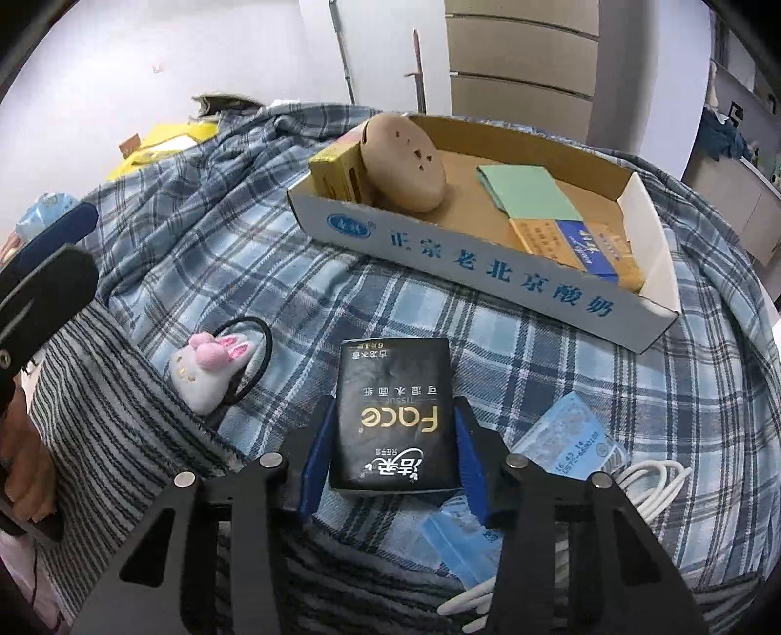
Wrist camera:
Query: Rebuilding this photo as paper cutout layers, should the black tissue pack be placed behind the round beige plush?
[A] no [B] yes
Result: [A] no
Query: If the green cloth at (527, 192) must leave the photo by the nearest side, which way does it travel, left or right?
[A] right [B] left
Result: [A] right
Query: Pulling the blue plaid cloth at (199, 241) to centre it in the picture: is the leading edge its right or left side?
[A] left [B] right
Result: [B] right
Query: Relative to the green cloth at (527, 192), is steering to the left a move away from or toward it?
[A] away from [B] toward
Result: [A] away from
